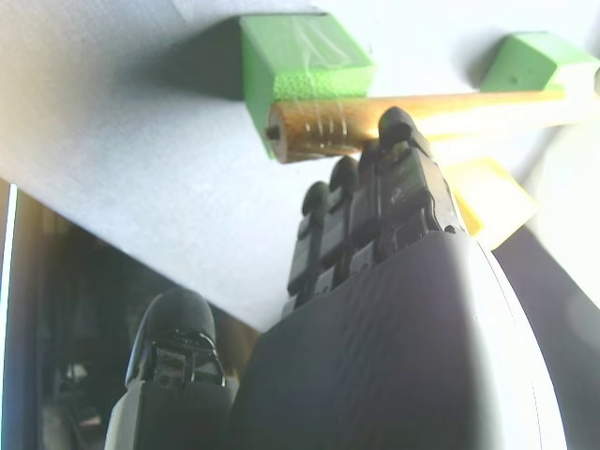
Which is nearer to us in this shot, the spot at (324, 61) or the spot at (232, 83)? The spot at (324, 61).
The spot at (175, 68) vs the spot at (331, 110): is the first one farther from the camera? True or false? True.
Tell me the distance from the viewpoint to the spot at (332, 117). 15 cm.
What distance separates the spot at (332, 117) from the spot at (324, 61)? 4 cm.
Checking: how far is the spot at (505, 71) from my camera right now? 29 cm.
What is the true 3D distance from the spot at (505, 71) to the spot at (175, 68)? 29 cm.
